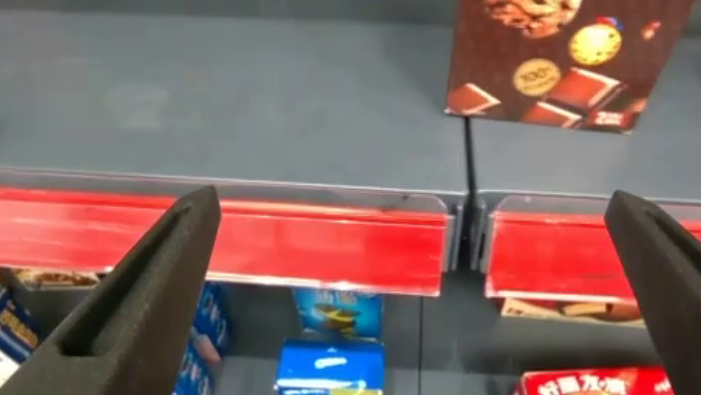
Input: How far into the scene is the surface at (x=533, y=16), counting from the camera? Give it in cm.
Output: Around 20.8 centimeters
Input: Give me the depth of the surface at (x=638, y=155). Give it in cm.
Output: Around 22.7 centimeters
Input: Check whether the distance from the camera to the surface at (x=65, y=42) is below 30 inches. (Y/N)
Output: Y
